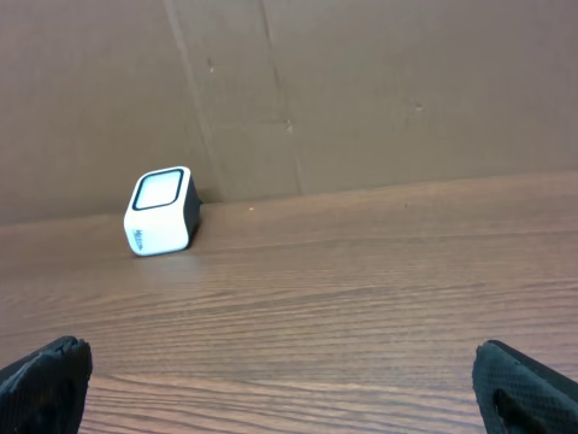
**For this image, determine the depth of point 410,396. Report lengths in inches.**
It's 11.3 inches away.

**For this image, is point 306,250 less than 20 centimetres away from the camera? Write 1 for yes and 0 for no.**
0

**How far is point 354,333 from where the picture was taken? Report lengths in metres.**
Point 354,333 sits about 0.354 metres away.

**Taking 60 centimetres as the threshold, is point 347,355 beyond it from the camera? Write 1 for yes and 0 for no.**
0

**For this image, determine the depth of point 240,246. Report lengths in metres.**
It's about 0.544 metres away.

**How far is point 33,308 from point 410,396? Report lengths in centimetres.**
Roughly 48.0 centimetres in a straight line.

